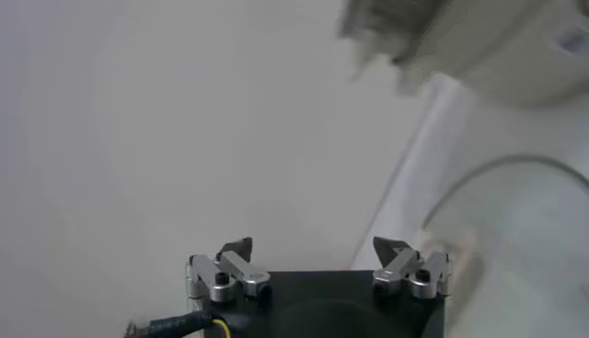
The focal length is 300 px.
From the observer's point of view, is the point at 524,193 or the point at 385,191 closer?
the point at 524,193

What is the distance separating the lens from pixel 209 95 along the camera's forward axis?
646 millimetres

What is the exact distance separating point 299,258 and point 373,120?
0.354m

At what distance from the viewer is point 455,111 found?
1.628ft

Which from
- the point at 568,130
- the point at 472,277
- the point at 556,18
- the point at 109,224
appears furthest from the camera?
the point at 109,224

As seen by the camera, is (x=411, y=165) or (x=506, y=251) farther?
(x=411, y=165)

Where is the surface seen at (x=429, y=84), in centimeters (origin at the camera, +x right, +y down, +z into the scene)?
(27.1, -17.8, 61.7)

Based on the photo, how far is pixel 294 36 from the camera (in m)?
0.607

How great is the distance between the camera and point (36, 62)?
622mm

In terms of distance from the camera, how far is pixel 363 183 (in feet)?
2.169

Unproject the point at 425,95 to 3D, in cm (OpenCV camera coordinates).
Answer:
(26.2, -15.7, 61.6)

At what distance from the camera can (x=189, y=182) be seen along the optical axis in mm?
691

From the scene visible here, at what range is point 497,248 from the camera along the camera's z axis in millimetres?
281

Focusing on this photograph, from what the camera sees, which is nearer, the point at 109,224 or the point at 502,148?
the point at 502,148

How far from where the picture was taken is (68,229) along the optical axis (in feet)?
2.376

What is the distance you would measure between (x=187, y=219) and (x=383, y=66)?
552mm

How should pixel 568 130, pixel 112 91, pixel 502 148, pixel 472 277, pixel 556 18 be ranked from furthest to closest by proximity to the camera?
1. pixel 112 91
2. pixel 502 148
3. pixel 472 277
4. pixel 568 130
5. pixel 556 18

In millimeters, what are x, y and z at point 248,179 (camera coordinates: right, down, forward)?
(-109, 17, 681)

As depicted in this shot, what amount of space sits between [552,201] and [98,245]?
86.6 centimetres

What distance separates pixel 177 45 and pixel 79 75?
22.1 cm

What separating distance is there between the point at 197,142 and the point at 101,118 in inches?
8.54

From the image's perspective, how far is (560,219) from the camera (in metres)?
0.232

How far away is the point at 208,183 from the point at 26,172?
0.417 m
